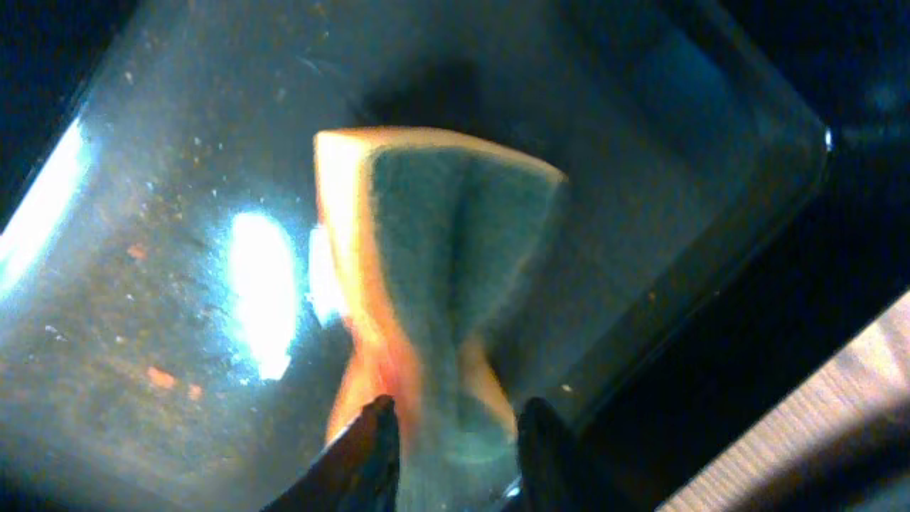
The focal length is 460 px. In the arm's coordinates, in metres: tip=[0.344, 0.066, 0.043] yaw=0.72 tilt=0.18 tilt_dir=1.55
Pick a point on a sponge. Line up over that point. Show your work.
Sponge: at (441, 204)
Going straight down, the gripper lands at: (444, 366)
Gap right in the picture ≈ -0.001 m
Gap up in the picture ≈ 0.040 m
Picture right, in the arm's axes = (cos(yaw), sin(yaw)) = (cos(0.72), sin(0.72)) = (0.752, 0.659)
Picture up, in the arm's axes = (-sin(yaw), cos(yaw)) = (-0.659, 0.752)
Move = gap right × picture right + gap up × picture up = -0.001 × (0.752, 0.659) + 0.040 × (-0.659, 0.752) = (-0.027, 0.029) m
New position = tip + move = (0.344, 0.066) + (-0.027, 0.029) = (0.317, 0.095) m
Distance to move = √((-0.027)² + 0.029²) = 0.040 m
Already lined up (within 0.02 m)? 0.040 ≥ 0.02, so no
